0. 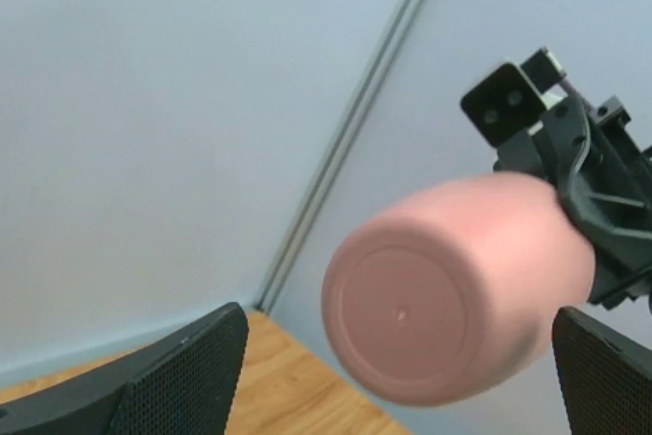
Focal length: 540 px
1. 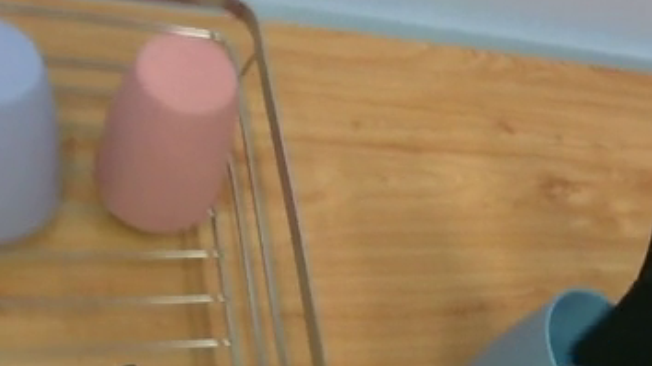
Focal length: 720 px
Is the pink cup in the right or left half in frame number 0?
right
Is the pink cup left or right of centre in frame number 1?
left
